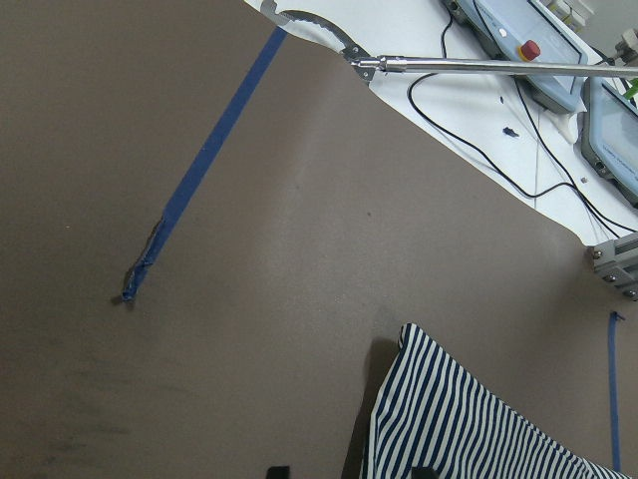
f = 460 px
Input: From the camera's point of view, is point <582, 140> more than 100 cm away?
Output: No
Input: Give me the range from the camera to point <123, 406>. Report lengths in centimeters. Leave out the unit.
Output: 22.2
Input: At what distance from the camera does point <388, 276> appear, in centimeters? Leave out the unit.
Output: 33.2
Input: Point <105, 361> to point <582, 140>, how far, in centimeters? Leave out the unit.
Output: 80.4
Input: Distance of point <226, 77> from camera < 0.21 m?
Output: No
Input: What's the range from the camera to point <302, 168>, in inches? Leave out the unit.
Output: 13.0
